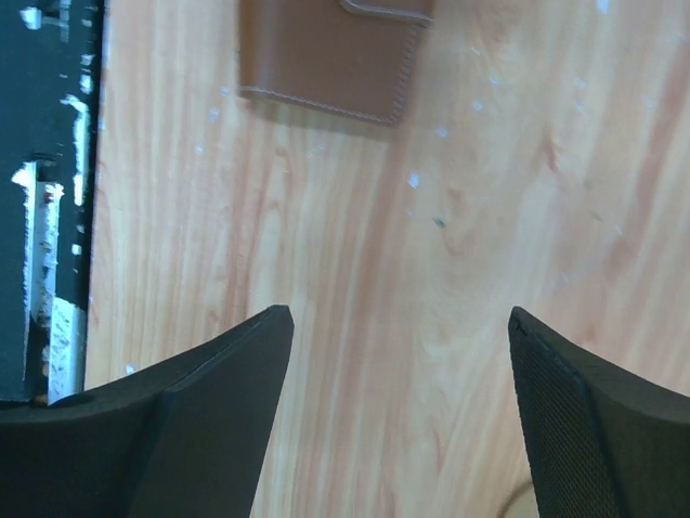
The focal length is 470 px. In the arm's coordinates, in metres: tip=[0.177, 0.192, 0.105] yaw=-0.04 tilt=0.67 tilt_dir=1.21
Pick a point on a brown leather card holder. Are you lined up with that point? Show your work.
Brown leather card holder: at (327, 47)
Spot straight below the gripper: (359, 255)
Gap right in the picture ≈ -0.014 m
Gap up in the picture ≈ 0.091 m
Picture right, in the arm's axes = (cos(yaw), sin(yaw)) = (cos(-0.04), sin(-0.04)) = (0.999, -0.040)
Picture up, in the arm's axes = (-sin(yaw), cos(yaw)) = (0.040, 0.999)
Move = gap right * picture right + gap up * picture up = -0.014 * (0.999, -0.040) + 0.091 * (0.040, 0.999) = (-0.010, 0.091) m
Goal = tip + move = (0.177, 0.192) + (-0.010, 0.091) = (0.167, 0.283) m
Distance to move = sqrt((-0.010)^2 + 0.091^2) = 0.092 m
Lined up (within 0.02 m)? 0.092 >= 0.02, so no
